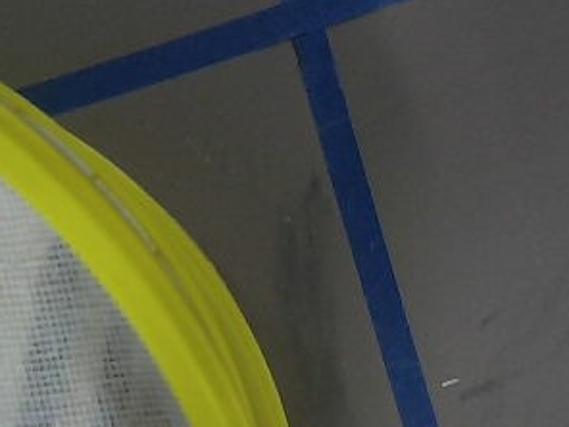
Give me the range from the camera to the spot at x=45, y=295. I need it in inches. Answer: roughly 6.6 inches
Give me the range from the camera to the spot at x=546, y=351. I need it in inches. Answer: roughly 10.4 inches
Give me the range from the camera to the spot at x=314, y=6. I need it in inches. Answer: roughly 10.2 inches
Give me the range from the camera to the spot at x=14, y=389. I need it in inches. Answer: roughly 6.6 inches
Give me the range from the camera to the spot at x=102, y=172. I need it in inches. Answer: roughly 8.1 inches
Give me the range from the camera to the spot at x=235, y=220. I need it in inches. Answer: roughly 10.1 inches
